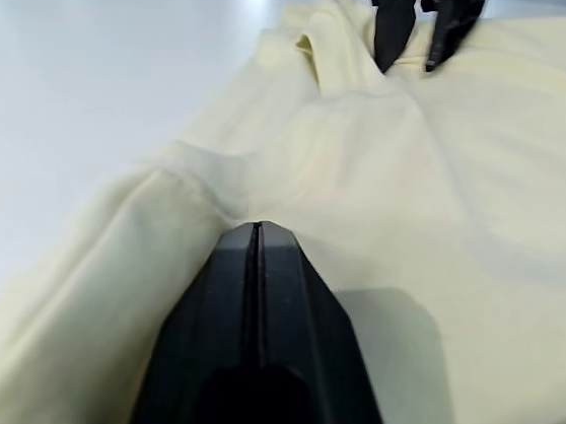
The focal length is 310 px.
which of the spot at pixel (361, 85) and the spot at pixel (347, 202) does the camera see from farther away spot at pixel (361, 85)
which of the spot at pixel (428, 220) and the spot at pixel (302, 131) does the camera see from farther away spot at pixel (302, 131)
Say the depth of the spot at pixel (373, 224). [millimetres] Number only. 98
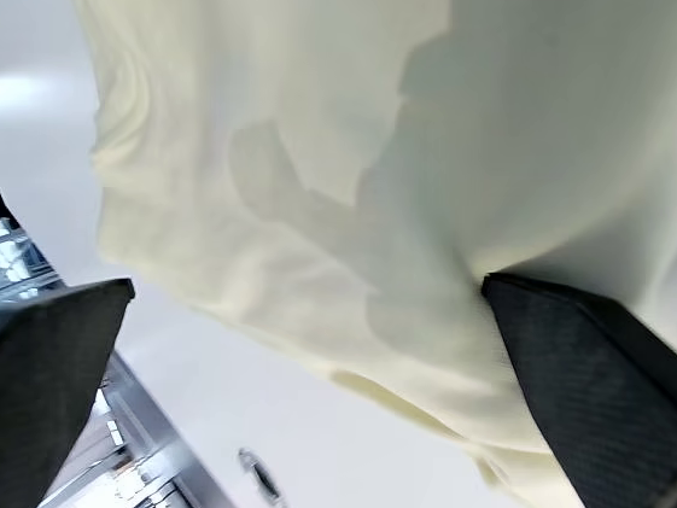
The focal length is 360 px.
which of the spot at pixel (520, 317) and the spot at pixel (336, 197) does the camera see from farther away spot at pixel (336, 197)
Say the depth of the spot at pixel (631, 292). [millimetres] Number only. 72
